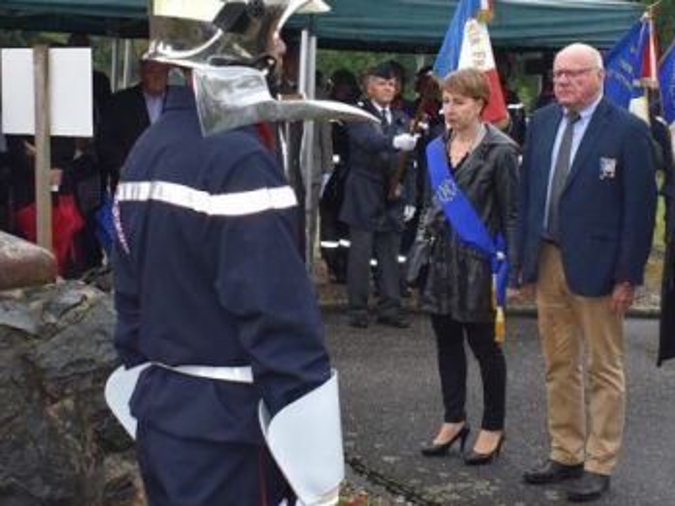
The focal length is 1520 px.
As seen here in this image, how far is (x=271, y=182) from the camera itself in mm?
2912

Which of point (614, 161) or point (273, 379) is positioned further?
point (614, 161)

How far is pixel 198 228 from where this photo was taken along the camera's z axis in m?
2.94

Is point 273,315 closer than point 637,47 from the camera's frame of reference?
Yes

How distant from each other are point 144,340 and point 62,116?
120 inches

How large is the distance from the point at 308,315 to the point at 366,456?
4.29m

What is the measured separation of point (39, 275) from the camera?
464cm

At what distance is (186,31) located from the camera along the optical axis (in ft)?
10.1

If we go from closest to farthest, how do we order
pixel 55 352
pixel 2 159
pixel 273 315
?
1. pixel 273 315
2. pixel 55 352
3. pixel 2 159

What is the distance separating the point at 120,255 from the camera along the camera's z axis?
3364mm

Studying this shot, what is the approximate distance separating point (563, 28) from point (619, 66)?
95 cm

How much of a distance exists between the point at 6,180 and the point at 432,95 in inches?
157

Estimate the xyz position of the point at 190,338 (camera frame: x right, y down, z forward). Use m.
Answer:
(-0.29, 0.17, 3.02)

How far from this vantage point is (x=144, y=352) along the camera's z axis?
10.4 feet

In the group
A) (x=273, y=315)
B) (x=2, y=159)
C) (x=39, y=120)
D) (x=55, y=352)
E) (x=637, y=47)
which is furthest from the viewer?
(x=637, y=47)

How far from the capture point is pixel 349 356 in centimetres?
964

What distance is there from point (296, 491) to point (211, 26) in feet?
3.09

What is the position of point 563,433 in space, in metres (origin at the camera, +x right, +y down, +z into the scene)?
(0.96, 0.77, 6.58)

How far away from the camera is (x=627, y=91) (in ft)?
38.4

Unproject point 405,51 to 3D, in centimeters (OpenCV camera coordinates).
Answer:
(70, -211, 1592)

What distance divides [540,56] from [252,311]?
12486mm

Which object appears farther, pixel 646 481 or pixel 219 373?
pixel 646 481

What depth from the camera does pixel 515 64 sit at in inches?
627
